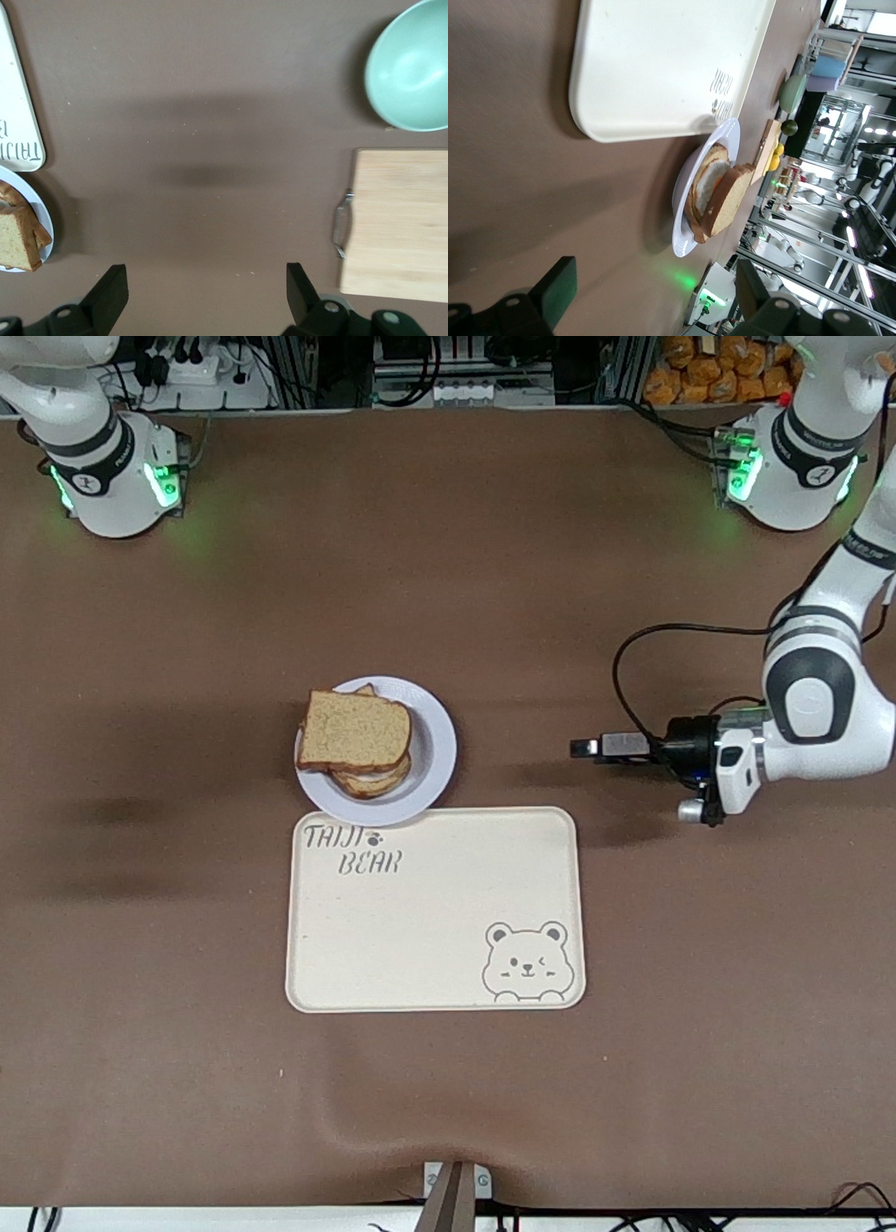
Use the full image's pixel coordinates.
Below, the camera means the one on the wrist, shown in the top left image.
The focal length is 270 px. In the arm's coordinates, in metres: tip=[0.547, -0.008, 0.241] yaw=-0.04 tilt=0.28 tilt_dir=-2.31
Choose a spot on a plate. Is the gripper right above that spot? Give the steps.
Plate: pixel (39, 203)
Spot straight below the gripper: (246, 155)
Gap right in the picture ≈ -0.333 m
Gap up in the picture ≈ -0.081 m
Picture right, in the arm's axes = (cos(yaw), sin(yaw)) = (cos(-0.04), sin(-0.04)) = (0.999, -0.040)
Picture up, in the arm's axes = (-sin(yaw), cos(yaw)) = (0.040, 0.999)
Move = gap right × picture right + gap up × picture up = -0.333 × (0.999, -0.040) + (-0.081) × (0.040, 0.999) = (-0.336, -0.068) m
New position = tip + move = (0.547, -0.008) + (-0.336, -0.068) = (0.211, -0.076) m
Distance to move = √((-0.336)² + (-0.068)²) = 0.343 m
Lined up (within 0.02 m)? 0.343 ≥ 0.02, so no
